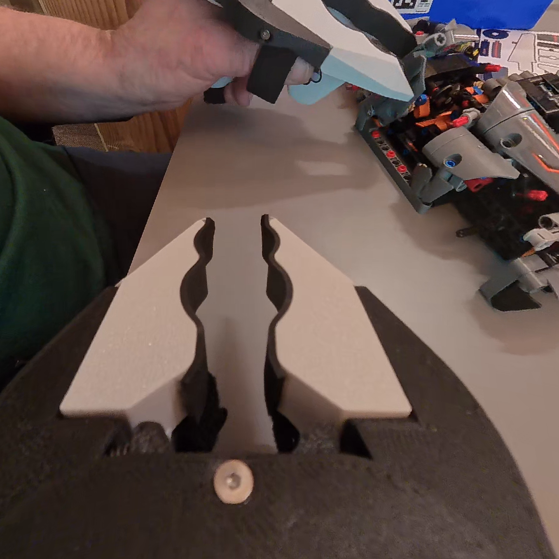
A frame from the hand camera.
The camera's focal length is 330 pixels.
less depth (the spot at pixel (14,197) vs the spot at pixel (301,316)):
The spot at pixel (301,316).
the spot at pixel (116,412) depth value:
6.1 centimetres.
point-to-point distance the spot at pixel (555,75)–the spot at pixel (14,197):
30.6 centimetres.
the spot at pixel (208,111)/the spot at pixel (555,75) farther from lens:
The spot at pixel (208,111).
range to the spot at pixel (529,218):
19.3 centimetres.
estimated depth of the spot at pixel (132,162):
32.7 centimetres.
